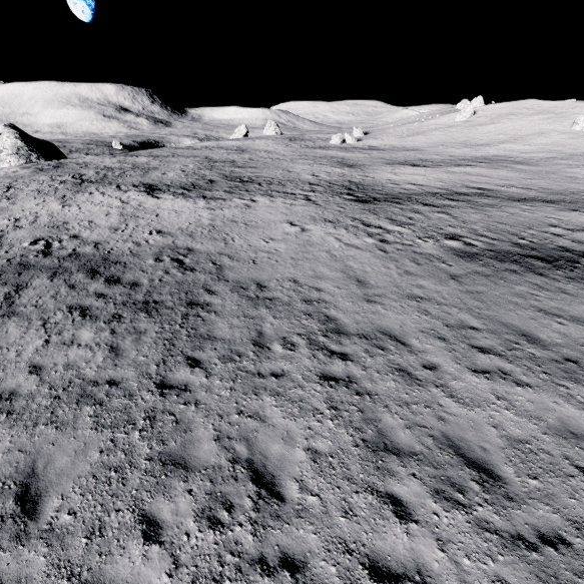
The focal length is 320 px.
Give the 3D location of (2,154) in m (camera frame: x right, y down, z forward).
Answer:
(-42.04, -19.87, 46.24)

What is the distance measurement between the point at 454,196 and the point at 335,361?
87.0 ft

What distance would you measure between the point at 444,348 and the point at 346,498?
563 cm

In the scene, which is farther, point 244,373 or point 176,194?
point 176,194

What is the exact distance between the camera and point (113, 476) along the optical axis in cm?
575

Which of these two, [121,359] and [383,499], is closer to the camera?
[383,499]

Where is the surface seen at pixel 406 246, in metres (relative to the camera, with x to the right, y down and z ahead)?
(6.05, -2.37, 17.26)

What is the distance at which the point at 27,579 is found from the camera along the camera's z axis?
14.4 feet

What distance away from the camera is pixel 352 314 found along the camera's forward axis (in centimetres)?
1106

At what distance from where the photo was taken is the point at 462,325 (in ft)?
34.8

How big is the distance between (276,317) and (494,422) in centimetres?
652

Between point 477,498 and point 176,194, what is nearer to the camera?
point 477,498

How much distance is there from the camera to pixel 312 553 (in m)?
4.79

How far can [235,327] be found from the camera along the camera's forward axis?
10.2 metres

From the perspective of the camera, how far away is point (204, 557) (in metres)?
4.69

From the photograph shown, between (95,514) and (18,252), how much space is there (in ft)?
51.0

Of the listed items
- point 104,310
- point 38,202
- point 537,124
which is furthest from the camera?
point 537,124

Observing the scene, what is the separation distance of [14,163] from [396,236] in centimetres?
5645

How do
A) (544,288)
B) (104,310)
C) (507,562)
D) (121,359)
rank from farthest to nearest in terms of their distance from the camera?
(544,288) > (104,310) > (121,359) > (507,562)

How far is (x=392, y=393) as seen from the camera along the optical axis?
781 centimetres

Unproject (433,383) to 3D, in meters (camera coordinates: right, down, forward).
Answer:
(3.58, 2.32, 8.15)

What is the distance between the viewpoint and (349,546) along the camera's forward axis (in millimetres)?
4887

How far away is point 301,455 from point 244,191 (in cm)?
2722
